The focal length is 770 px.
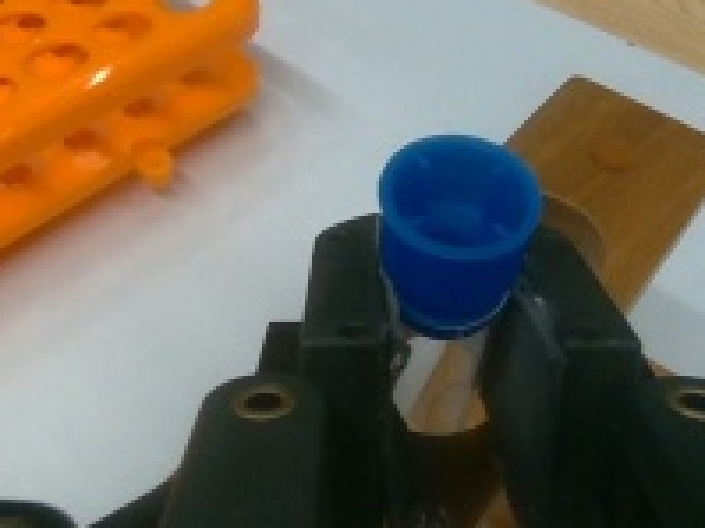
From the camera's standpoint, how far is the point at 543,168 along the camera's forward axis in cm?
13.7

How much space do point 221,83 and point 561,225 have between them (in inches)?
6.15

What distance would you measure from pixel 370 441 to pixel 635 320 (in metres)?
0.17

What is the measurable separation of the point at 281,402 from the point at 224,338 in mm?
148

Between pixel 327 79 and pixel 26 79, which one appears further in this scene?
pixel 327 79

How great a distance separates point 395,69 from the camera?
0.960 ft

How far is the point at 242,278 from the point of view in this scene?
0.23 meters

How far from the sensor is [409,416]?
0.282 feet

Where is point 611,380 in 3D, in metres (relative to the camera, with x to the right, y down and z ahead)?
(0.025, 0.011, 0.074)

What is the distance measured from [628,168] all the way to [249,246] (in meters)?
0.13

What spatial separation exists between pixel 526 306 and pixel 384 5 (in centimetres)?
26.5

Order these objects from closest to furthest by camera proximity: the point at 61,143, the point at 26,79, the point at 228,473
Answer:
1. the point at 228,473
2. the point at 26,79
3. the point at 61,143

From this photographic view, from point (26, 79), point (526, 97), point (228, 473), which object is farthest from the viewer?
point (526, 97)

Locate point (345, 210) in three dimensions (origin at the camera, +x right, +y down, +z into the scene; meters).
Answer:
(-0.002, -0.017, 0.247)

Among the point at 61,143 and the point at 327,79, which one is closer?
the point at 61,143

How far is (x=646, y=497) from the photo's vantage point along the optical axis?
0.07 m

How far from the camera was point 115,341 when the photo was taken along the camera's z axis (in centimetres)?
21.4

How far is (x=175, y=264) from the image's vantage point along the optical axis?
9.11 inches

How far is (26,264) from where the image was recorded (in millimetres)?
230

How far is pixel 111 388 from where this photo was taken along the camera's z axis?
0.20 m

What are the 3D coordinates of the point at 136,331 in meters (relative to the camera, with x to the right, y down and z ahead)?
(-0.060, 0.019, 0.216)

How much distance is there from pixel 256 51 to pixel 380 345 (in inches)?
9.66
